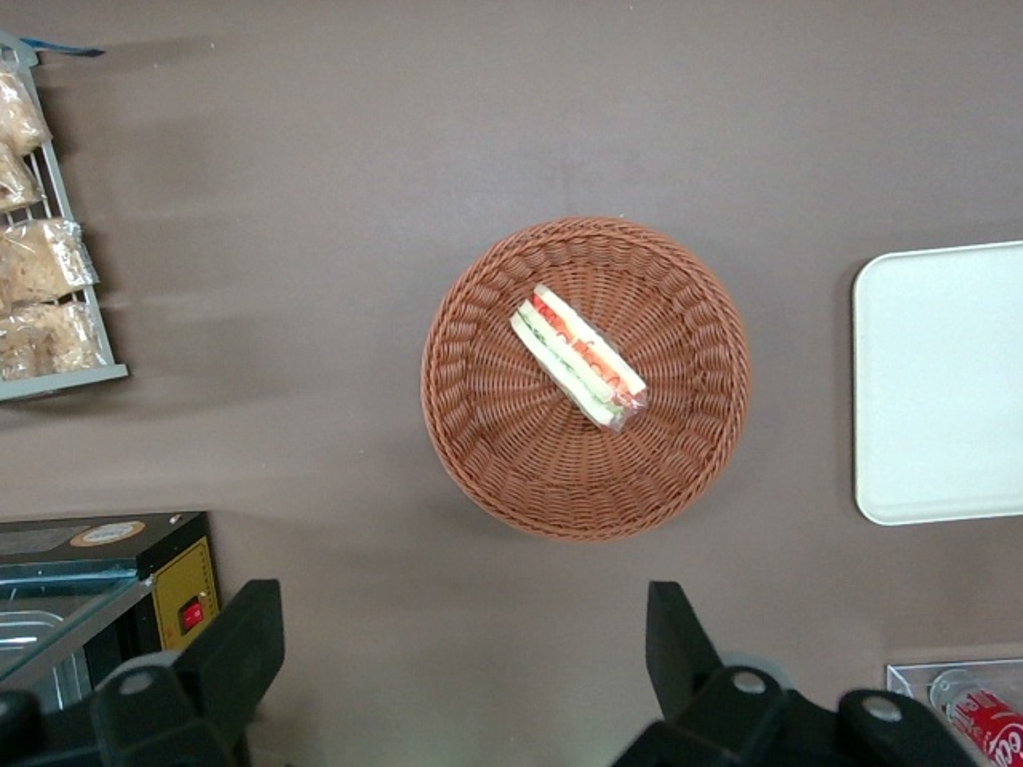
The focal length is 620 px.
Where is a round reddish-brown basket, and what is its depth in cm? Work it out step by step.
Location: (465, 432)
Edges: (421, 379), (748, 379)
Size in pixels = 748 - 421 = 327 px
True size ≈ 29.0 cm
Distance = focal length × true size / size in pixels = 620 × 29.0 / 327 = 55.0 cm
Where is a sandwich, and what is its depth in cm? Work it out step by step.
Location: (577, 358)
Edges: (554, 379), (601, 335)
Size in pixels = √((601 - 554)² + (379 - 335)²) = 64 px
True size ≈ 5.2 cm
Distance = focal length × true size / size in pixels = 620 × 5.2 / 64 = 50.4 cm
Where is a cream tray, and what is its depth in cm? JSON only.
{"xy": [945, 385], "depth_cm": 59.3}
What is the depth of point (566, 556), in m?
0.635
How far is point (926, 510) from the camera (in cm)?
61.1
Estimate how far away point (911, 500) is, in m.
0.611
